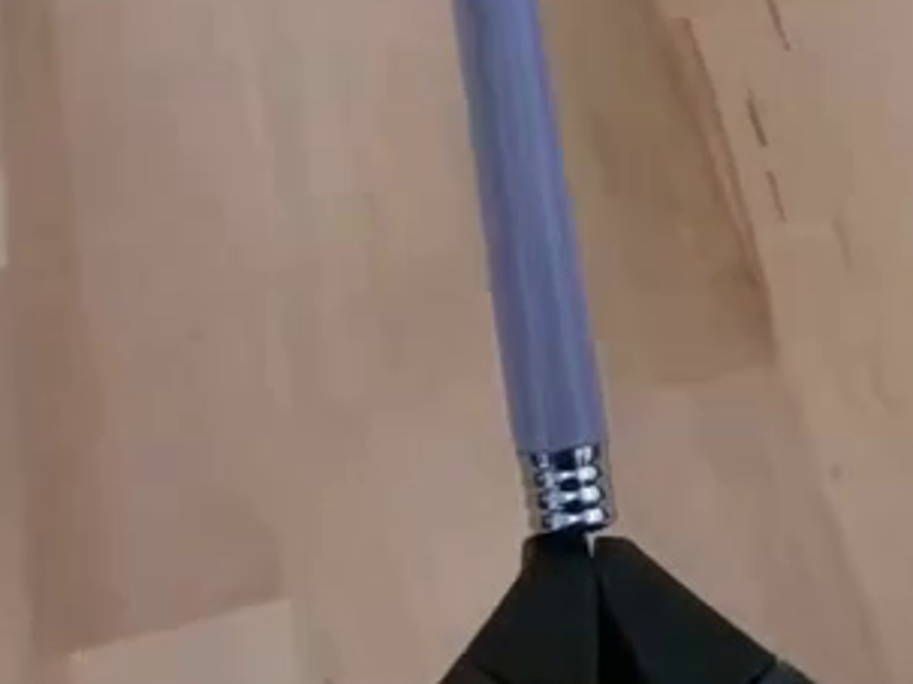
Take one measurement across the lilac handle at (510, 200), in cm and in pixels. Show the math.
Real span ≈ 1.1 cm
Edge pixels: (479, 205), (568, 191)
Span in pixels = √((568 - 479)² + (205 - 191)²) = 90 px
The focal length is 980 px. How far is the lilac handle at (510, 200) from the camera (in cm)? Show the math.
Distance from the camera = focal length · real span / span in pixels = 980 · 1.1 / 90 = 12.0 cm
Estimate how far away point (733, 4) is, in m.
0.20
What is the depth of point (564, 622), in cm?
8.3
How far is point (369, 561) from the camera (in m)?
0.18
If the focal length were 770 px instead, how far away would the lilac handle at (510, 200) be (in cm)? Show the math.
Distance from the camera = focal length · real span / span in pixels = 770 · 1.1 / 90 = 9.4 cm
